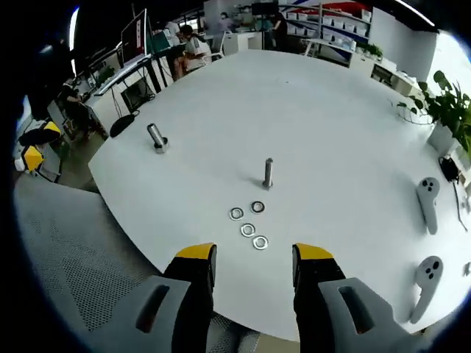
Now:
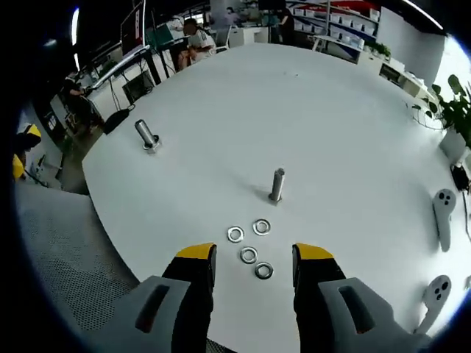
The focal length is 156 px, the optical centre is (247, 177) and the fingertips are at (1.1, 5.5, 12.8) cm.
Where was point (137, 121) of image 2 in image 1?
[148, 125]
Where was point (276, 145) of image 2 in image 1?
[268, 142]
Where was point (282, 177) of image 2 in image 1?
[271, 164]
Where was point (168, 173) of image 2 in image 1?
[177, 169]
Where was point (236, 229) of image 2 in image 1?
[237, 210]
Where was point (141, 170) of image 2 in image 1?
[151, 168]
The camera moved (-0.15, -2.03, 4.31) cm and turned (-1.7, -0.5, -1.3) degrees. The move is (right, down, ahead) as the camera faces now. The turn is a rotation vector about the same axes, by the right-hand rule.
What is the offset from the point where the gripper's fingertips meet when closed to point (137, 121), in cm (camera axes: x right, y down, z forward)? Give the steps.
Same point in image 1: (148, 125)
Lens distortion: too large to triangulate
Estimated depth ≈ 19.8 cm
Right of the camera ≈ -18.4 cm
Down from the camera ≈ -9.2 cm
Offset = (right, down, depth) - fingertips = (-18.4, -9.2, 19.8) - (1.1, 5.5, 12.8) = (-19.5, -14.7, 7.0) cm
Between the fingers? no
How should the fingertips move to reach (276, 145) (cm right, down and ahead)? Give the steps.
Same point in image 1: (268, 142)
Lens distortion: small
Corrected for the turn = (268, 142) rotated by (1.7, 0.5, 1.3) degrees = (270, 138)
Parallax in y = 138 - 145 = -7 px, too small to triangulate
Estimated depth ≈ 23.0 cm
Right of the camera = (x - centre x) · depth / focal length = (276 - 247) · 23.0 / 156 = 4.3 cm
Down from the camera = (y - centre y) · depth / focal length = (145 - 177) · 23.0 / 156 = -4.7 cm
Offset = (right, down, depth) - fingertips = (4.3, -4.7, 23.0) - (1.1, 5.5, 12.8) = (3.2, -10.2, 10.2) cm
Between the fingers? no
